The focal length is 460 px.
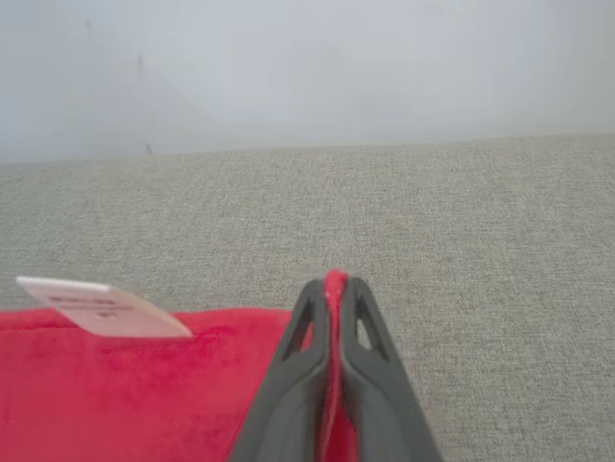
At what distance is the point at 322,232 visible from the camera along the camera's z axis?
9.13 inches

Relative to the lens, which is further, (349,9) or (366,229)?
(349,9)

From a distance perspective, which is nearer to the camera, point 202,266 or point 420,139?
point 202,266

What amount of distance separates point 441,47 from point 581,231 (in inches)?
9.70

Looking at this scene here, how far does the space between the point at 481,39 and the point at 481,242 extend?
255 mm

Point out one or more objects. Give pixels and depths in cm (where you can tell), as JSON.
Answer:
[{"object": "pale wall", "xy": [352, 23], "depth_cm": 40.0}, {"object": "white label", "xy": [102, 306]}]

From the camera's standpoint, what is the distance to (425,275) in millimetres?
200

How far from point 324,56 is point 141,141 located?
0.690ft

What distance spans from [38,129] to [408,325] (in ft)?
1.554

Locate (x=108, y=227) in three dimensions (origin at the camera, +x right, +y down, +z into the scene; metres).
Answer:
(-0.107, -0.001, 0.259)

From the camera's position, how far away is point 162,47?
0.435 m

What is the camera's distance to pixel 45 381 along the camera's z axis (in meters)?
0.177

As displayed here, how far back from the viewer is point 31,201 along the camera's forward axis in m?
0.298

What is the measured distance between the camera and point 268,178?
0.285 metres

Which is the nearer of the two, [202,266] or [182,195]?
[202,266]

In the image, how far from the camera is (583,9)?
1.199ft

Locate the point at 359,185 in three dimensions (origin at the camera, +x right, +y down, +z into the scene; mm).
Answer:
(31, -26, 266)

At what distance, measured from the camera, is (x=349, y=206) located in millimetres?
247
